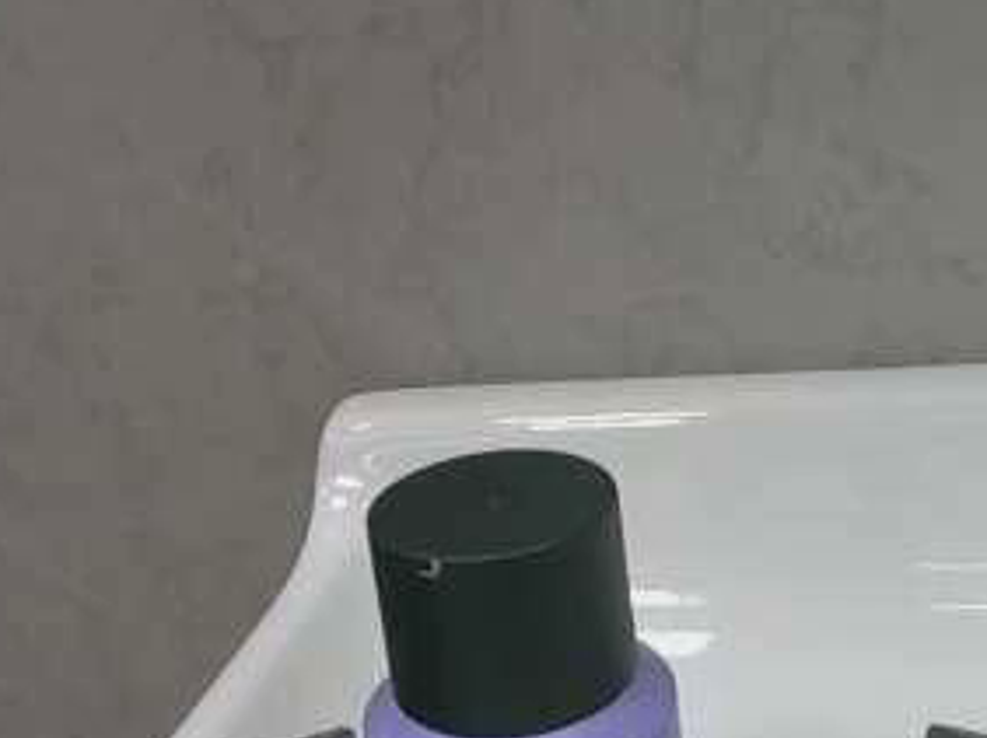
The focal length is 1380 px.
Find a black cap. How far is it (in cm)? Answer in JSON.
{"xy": [502, 568], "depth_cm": 17.2}
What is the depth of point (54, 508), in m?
0.44
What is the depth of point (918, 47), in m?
0.33
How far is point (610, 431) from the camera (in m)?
0.36
